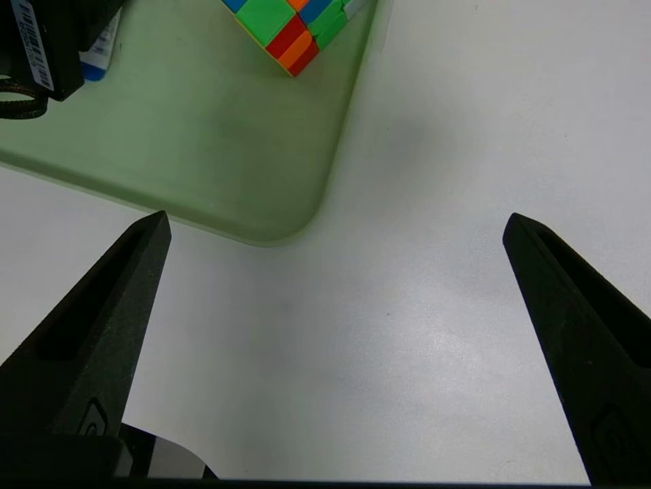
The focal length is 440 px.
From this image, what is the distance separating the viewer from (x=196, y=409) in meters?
0.265

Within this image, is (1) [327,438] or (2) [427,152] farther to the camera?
(1) [327,438]

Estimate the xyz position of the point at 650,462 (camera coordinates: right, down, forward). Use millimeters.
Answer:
(47, 31, 66)

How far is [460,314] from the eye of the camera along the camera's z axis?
237 mm

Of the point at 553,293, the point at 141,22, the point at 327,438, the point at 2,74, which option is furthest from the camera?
the point at 327,438

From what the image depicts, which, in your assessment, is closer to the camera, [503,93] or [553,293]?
[553,293]

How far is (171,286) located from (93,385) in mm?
190

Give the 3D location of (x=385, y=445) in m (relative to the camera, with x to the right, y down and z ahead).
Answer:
(0.034, 0.115, 0.253)

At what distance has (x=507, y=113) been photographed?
0.219m

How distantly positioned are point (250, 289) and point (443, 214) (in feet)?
0.368

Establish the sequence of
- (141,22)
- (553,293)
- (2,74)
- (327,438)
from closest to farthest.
(553,293) < (2,74) < (141,22) < (327,438)

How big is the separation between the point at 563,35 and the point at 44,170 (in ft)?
0.934

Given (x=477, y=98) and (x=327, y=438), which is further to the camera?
(x=327, y=438)

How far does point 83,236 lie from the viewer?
0.256 metres

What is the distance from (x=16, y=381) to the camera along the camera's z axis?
6.4 cm

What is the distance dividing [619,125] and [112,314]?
0.766 ft

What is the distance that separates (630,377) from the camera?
7.0 cm

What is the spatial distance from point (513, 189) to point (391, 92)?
7.8cm

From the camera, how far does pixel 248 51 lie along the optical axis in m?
0.226

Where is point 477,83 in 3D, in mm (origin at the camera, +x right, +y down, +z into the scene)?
(74, -78, 219)

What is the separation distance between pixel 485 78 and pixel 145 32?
178 mm

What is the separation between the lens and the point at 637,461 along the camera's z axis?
6.8cm

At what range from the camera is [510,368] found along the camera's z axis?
0.238 m
